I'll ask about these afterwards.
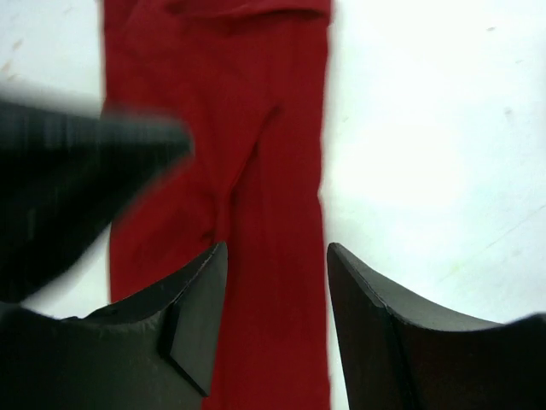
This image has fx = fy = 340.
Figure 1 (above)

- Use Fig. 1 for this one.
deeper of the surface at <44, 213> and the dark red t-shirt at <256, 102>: The dark red t-shirt at <256, 102>.
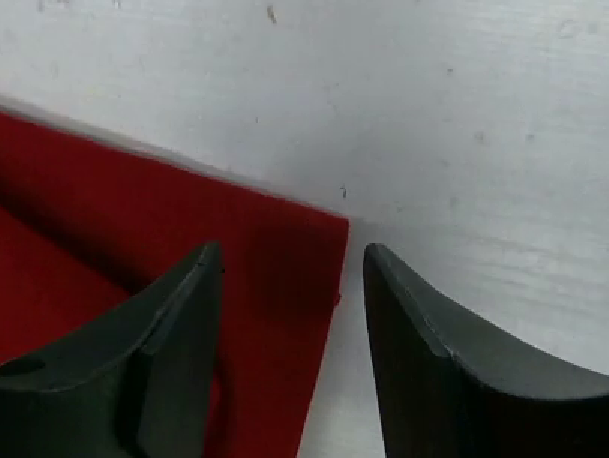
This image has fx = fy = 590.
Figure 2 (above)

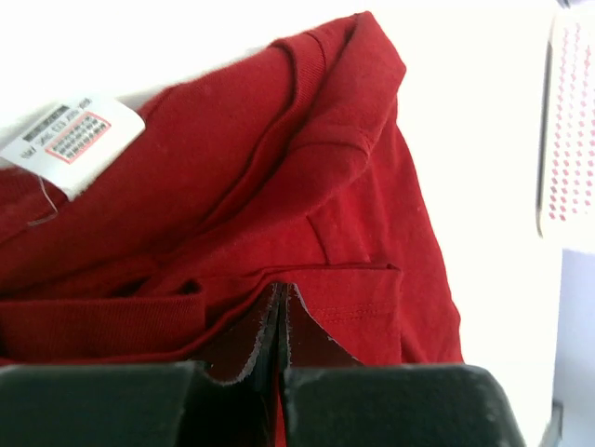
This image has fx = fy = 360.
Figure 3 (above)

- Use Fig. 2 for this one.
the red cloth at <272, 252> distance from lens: 17 cm.
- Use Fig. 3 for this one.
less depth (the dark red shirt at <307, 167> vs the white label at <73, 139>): The white label.
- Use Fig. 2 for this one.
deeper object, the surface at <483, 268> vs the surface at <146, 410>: The surface at <483, 268>.
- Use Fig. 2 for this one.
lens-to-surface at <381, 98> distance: 16 cm.
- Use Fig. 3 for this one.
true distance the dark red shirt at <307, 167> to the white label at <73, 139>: 7 cm.
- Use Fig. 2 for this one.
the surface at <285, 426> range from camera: 19 cm.
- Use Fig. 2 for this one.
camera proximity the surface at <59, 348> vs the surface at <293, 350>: The surface at <59, 348>.
